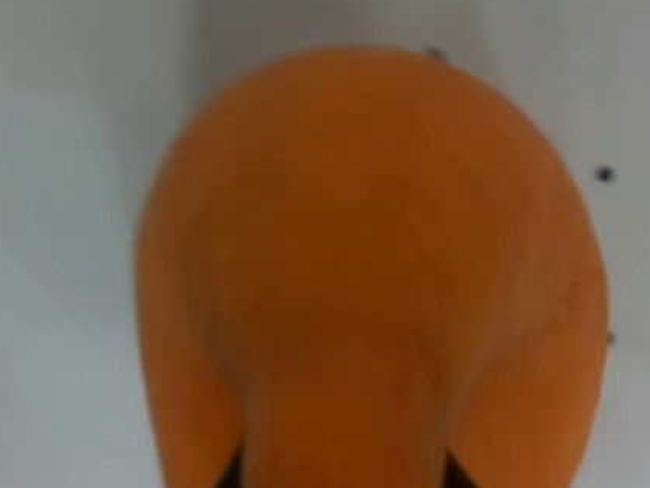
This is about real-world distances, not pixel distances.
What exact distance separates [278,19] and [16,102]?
0.051m

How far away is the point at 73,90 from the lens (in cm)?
17.2

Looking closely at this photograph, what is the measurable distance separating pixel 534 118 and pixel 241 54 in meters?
0.054

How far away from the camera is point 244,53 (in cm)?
16.9

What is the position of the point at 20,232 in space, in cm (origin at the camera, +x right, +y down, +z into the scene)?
(-5.9, -0.2, 18.1)

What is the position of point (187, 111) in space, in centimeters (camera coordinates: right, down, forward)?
(-2.5, -2.4, 17.2)

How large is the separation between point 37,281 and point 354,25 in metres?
0.079

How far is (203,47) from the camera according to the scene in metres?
0.169

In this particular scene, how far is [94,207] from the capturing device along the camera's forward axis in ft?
0.585

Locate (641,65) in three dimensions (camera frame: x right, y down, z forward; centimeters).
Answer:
(5.5, -3.1, 16.4)

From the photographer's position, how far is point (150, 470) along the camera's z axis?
0.193 m

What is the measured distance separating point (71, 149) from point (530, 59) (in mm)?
85

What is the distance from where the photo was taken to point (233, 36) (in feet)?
0.553

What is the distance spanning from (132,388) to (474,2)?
0.324 ft

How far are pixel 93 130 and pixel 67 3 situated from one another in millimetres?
23

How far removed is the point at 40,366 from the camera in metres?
0.188

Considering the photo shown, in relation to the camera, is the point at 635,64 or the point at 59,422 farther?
the point at 59,422

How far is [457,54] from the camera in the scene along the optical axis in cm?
16.6

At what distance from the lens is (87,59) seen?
17.0cm
